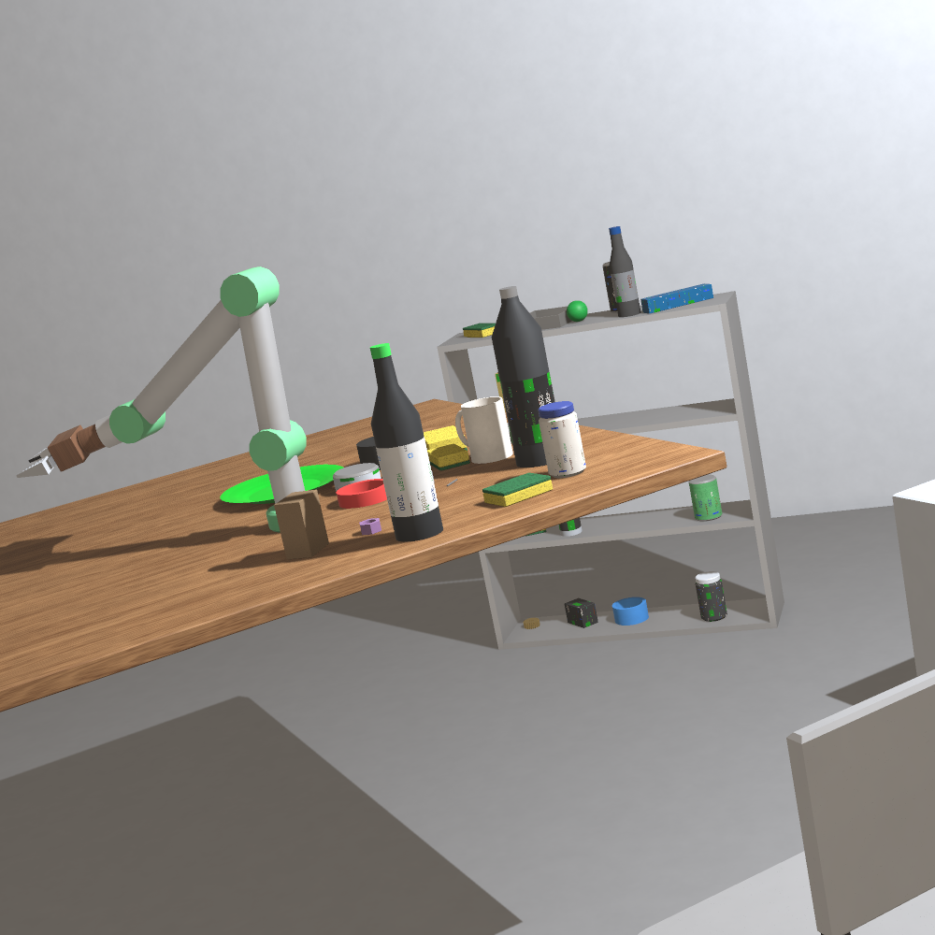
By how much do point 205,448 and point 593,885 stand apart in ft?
9.886

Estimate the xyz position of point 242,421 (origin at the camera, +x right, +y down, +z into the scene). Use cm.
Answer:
(-81.4, -16.8, 540.6)

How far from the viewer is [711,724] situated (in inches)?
136.44

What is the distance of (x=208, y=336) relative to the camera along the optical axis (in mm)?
2487

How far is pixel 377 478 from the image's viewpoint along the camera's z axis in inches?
106.05

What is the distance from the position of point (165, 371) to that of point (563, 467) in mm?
701

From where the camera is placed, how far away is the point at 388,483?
227.9 cm

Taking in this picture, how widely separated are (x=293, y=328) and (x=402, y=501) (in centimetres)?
306.5

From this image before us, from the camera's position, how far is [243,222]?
5.192 meters

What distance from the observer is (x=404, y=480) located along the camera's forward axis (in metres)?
2.265

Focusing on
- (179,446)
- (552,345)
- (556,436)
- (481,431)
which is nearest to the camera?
(556,436)

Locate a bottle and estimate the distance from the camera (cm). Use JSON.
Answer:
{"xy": [522, 376], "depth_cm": 256.4}

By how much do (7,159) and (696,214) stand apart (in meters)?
2.499

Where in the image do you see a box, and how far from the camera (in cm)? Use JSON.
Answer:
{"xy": [301, 525], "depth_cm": 230.2}

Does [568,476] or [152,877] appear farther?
[152,877]

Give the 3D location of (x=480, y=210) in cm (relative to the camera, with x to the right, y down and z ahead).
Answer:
(4.2, -84.8, 493.2)

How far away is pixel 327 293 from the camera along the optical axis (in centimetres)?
517.2

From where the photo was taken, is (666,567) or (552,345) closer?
(666,567)

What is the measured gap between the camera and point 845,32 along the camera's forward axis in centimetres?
445.3
